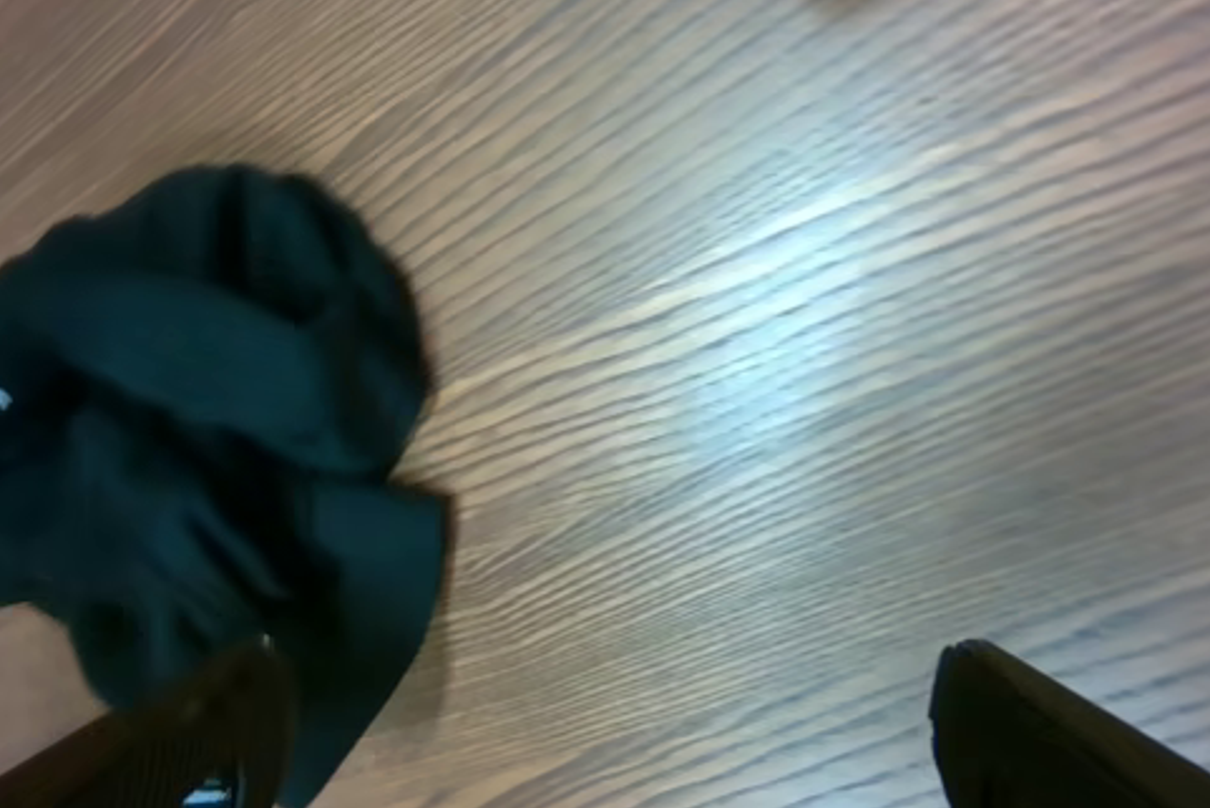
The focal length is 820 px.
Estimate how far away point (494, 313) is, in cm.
34.2
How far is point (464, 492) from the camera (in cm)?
35.3
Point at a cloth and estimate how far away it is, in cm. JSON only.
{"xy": [189, 383], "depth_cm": 30.4}
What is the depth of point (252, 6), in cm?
37.3
